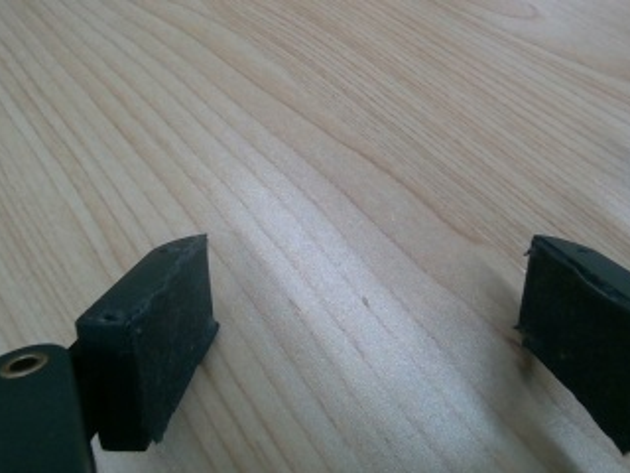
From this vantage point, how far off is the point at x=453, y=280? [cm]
10.7
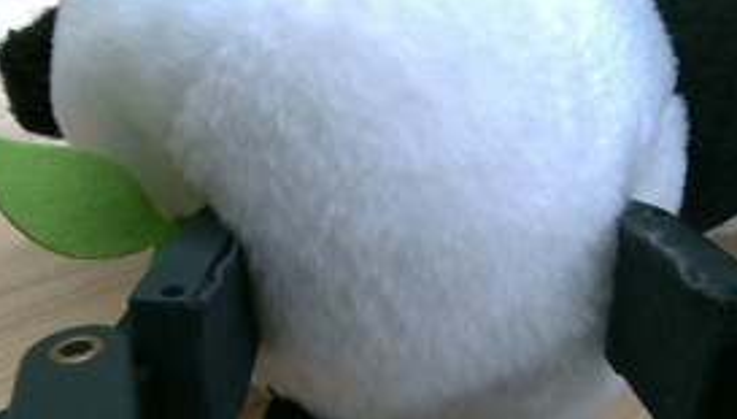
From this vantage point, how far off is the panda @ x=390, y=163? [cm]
9.2
